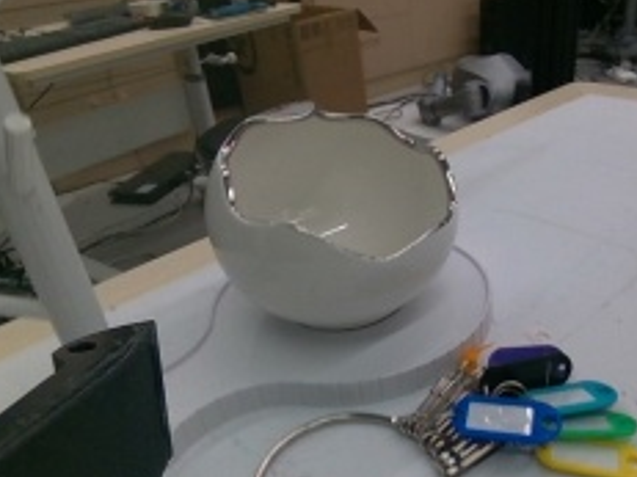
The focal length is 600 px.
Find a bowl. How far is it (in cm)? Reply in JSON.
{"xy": [329, 191], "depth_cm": 37.1}
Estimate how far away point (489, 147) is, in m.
0.600
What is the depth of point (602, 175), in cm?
52.4
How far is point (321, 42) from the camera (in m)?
2.177
